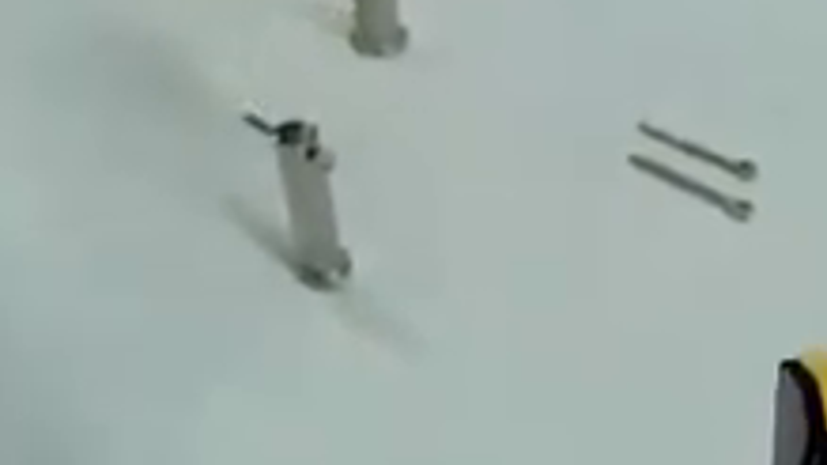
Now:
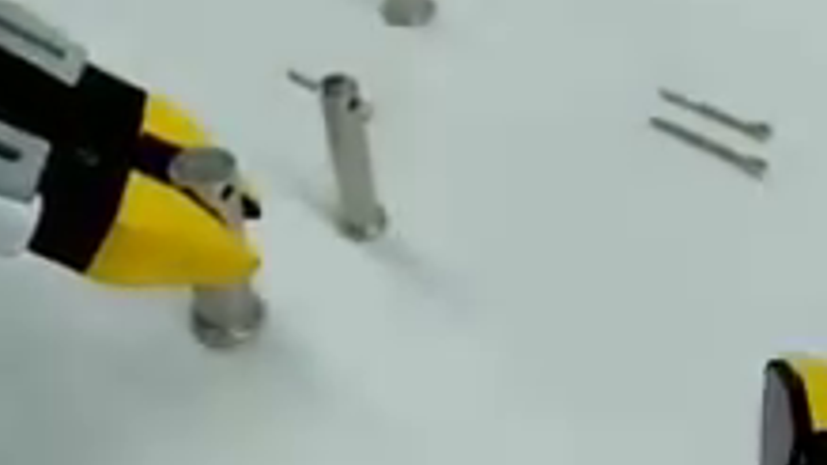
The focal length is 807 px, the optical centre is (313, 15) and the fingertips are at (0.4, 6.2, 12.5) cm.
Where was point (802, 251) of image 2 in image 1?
[788, 285]
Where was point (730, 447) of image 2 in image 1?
out of view
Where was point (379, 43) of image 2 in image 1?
[347, 74]
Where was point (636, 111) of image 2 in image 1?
[614, 146]
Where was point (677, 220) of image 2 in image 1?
[656, 263]
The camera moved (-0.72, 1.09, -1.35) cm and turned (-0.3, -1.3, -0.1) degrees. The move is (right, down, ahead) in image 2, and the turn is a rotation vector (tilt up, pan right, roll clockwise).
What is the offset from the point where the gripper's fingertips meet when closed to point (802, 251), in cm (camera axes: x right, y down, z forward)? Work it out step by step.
Same point in image 1: (788, 285)
Lens distortion: too large to triangulate
Depth by eye: about 22.9 cm
Right of the camera: about 16.6 cm
Down from the camera: about 8.0 cm
Offset = (right, down, depth) - fingertips = (16.6, 8.0, 22.9) - (0.4, 6.2, 12.5) = (16.2, 1.8, 10.4) cm
Is that point where the fingertips would close? no
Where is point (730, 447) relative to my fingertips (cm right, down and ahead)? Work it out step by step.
Same point in image 1: out of view, so can't triangulate
Depth by eye: about 17.9 cm
Right of the camera: about 11.6 cm
Down from the camera: about 12.0 cm
Offset = (right, down, depth) - fingertips = (11.6, 12.0, 17.9) - (0.4, 6.2, 12.5) = (11.2, 5.8, 5.4) cm
Is that point where the fingertips would close? no
